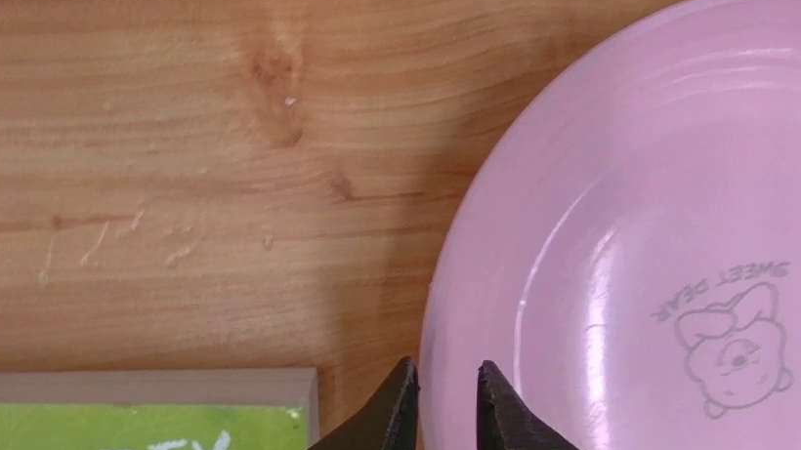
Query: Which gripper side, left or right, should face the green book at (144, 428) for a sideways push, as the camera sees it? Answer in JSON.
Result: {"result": "left"}
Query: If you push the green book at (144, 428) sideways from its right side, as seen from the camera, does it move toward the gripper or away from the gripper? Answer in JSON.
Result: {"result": "away from the gripper"}
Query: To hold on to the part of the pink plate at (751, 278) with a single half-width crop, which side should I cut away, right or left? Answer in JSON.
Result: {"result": "left"}
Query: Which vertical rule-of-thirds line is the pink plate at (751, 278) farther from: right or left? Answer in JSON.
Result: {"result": "left"}
